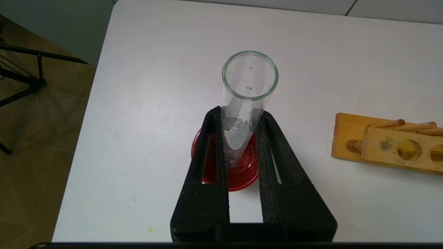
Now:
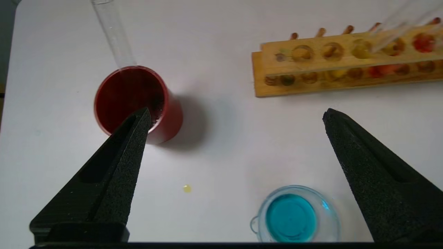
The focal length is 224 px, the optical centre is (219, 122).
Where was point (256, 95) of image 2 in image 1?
[332, 155]
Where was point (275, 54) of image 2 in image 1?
[381, 142]
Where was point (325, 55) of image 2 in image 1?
[432, 155]
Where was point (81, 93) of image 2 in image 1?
[161, 106]
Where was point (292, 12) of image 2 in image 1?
[389, 77]
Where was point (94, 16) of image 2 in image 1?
[185, 29]
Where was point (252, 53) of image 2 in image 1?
[338, 113]
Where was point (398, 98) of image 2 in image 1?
out of view
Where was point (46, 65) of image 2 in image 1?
[132, 69]
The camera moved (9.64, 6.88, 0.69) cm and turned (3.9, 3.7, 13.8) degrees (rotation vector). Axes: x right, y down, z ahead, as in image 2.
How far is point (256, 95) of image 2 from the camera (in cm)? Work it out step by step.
Match in image 1: (332, 155)
Lens distortion: small
Without the rotation = (332, 155) rotated by (-3.9, -3.7, -13.8) degrees = (322, 144)
Parallax in x = 322 - 256 = 66 px
Pixels from centre = 322 - 219 = 103 px
Depth = (focal length · move right - pixels from centre · move ahead) / parallax = (224 · 9.64 - 103 · 0.69) / 66 = (2159.36 - 71.07) / 66 = 2088.29 / 66 = 31.6 cm
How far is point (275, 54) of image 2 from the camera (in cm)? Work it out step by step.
Match in image 1: (381, 142)
Lens distortion: small
Without the rotation = (381, 142) rotated by (-3.9, -3.7, -13.8) degrees = (362, 120)
Parallax in x = 362 - 275 = 87 px
Pixels from centre = 362 - 219 = 143 px
Depth = (focal length · move right - pixels from centre · move ahead) / parallax = (224 · 9.64 - 143 · 0.69) / 87 = (2159.36 - 98.67) / 87 = 2060.69 / 87 = 23.7 cm
